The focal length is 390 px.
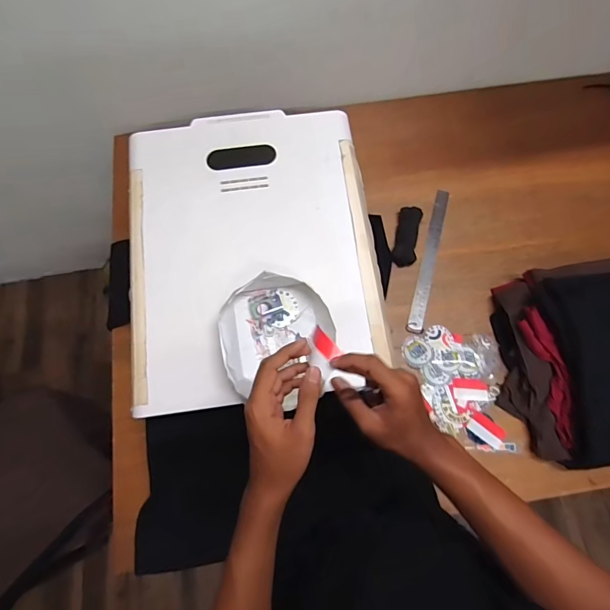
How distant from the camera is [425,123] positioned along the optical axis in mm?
881

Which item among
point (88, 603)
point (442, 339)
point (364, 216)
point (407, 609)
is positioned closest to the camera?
point (407, 609)

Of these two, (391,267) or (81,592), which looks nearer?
(391,267)

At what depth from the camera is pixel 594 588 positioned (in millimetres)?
366

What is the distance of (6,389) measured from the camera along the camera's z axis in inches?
60.73

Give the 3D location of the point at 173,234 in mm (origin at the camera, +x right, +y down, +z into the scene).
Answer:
(-221, -120, 662)

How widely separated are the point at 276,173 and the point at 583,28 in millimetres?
809

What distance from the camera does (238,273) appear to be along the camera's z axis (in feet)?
2.18

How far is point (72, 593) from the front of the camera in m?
1.33

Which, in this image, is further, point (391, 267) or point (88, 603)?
point (88, 603)

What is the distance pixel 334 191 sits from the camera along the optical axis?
0.68m

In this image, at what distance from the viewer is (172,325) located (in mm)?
628

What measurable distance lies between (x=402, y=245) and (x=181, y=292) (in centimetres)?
45.6

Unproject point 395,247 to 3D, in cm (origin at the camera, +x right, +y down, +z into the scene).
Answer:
(19.3, -12.3, 83.4)

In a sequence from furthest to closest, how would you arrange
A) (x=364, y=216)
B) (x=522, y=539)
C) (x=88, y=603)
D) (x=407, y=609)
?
(x=88, y=603)
(x=364, y=216)
(x=407, y=609)
(x=522, y=539)

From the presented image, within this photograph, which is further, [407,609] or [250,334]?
[250,334]

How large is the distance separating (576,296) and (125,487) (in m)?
1.45

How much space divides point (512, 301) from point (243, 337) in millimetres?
515

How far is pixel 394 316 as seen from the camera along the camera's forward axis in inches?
31.63

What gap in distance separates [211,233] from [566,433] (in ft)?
2.33

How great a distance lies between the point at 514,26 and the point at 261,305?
3.100 ft

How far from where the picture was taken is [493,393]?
747 mm

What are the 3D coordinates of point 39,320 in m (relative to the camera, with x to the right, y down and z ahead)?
(-1.110, 0.061, 1.660)
